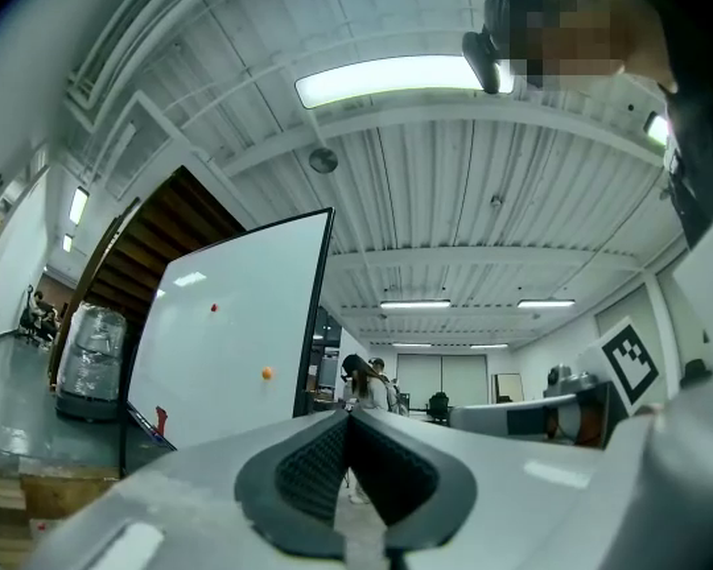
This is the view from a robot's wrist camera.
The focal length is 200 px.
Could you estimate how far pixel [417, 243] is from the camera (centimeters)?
Roughly 246 cm.

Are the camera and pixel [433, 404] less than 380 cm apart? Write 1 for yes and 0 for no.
0

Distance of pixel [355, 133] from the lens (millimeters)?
Roughly 1388 mm.

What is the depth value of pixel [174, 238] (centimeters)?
Roughly 171 cm.

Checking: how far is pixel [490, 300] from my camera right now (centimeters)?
Roughly 345 cm.

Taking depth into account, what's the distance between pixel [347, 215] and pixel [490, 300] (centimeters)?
Roughly 317 cm.

